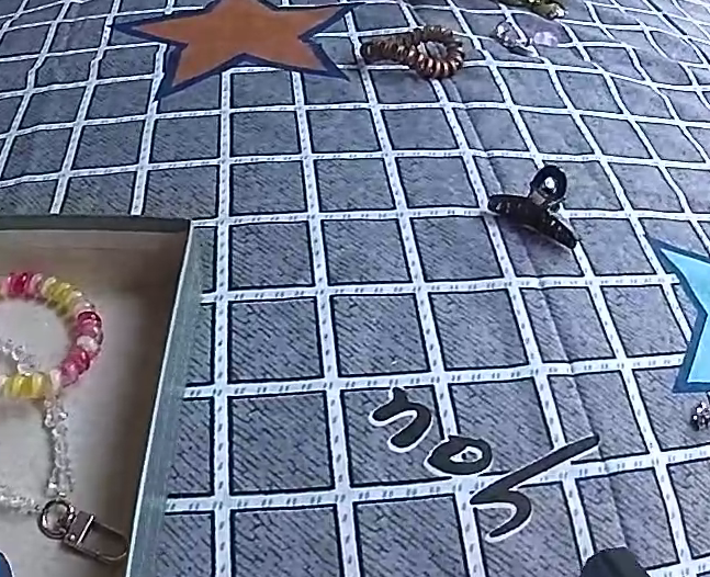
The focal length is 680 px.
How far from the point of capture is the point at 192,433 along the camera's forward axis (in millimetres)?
221

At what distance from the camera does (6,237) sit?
0.787 feet

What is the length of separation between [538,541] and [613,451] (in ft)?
0.16

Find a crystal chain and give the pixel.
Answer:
(0, 478)

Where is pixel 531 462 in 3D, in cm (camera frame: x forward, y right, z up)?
(22.4, 6.2, -5.9)

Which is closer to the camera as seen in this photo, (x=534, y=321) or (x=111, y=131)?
(x=534, y=321)

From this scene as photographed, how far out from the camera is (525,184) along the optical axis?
32.2cm

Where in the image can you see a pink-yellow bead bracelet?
[13, 336]

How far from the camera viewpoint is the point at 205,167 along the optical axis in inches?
12.31

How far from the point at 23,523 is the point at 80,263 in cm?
10.3

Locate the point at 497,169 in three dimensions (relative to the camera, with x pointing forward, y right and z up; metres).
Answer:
(0.327, 0.071, 0.059)

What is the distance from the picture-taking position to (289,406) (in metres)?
0.23

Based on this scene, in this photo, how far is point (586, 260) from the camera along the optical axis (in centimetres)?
29.2

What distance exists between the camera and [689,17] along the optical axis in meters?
0.52

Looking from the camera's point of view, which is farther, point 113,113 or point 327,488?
point 113,113

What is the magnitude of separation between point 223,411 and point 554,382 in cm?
12.3

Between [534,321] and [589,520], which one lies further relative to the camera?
[534,321]

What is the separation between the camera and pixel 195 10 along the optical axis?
0.42 m

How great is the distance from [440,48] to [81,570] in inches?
13.32
